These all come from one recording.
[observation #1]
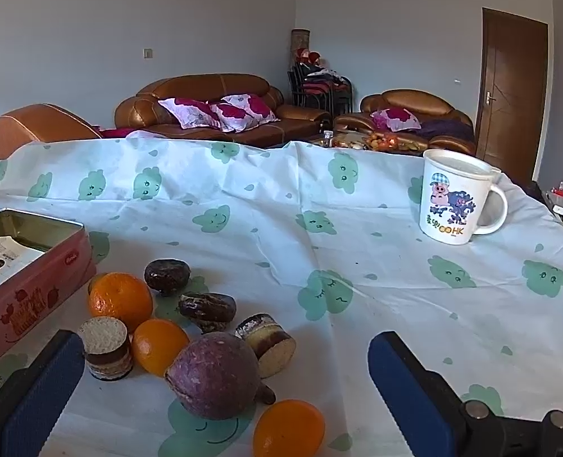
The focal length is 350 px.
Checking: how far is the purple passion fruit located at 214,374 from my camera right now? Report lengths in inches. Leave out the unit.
6.2
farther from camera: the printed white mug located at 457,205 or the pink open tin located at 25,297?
printed white mug
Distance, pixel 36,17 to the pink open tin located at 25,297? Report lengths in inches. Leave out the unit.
105.0
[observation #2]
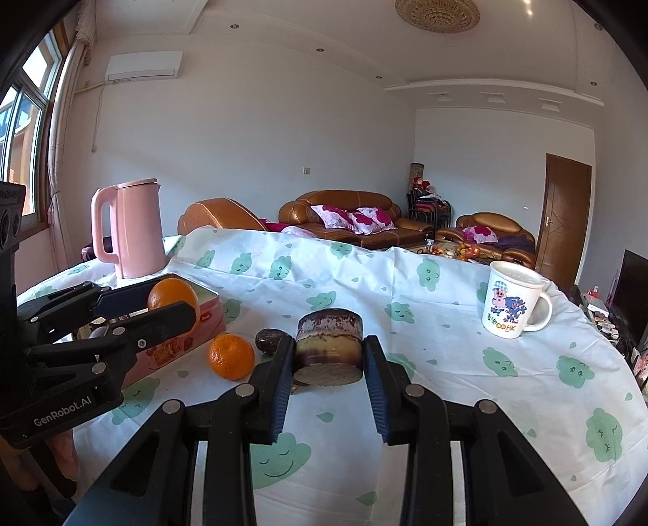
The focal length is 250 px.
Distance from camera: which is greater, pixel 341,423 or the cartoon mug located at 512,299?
cartoon mug located at 512,299
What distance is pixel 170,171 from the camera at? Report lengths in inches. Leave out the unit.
75.3
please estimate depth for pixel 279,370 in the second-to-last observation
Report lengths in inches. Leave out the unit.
8.3
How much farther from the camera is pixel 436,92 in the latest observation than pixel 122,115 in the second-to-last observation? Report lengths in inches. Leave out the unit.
18.5
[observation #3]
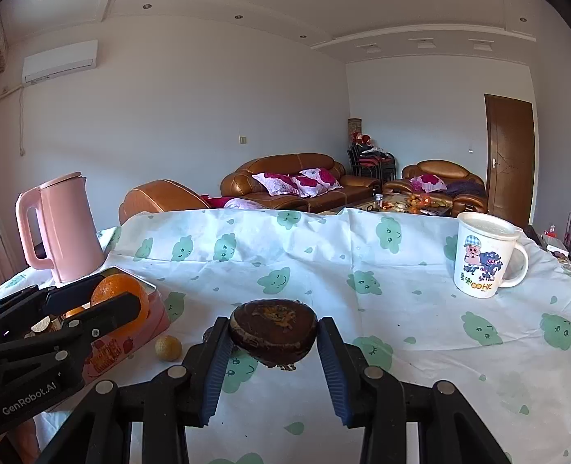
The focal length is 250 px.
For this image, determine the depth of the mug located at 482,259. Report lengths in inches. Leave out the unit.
9.6
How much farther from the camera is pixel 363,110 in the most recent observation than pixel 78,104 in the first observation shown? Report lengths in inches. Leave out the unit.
78.7
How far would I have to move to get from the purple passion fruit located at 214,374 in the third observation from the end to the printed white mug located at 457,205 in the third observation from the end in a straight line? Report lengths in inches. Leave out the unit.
13.3
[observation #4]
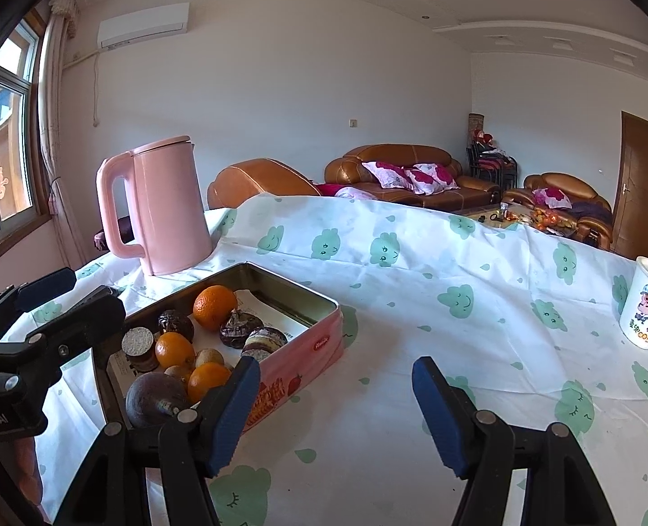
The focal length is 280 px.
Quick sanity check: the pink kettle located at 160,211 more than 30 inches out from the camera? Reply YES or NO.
NO.
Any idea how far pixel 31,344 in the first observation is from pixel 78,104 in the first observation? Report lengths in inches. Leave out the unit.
106.4
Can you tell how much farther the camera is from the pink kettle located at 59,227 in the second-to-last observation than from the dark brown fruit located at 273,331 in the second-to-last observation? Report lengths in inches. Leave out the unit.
9.8
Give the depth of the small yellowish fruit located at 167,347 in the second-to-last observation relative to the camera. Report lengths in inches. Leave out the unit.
7.8
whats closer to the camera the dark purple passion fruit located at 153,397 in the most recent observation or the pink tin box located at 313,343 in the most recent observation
dark purple passion fruit
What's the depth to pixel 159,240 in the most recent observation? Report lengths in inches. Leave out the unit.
15.2
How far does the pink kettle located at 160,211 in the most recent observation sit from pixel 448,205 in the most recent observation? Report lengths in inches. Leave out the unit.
102.6
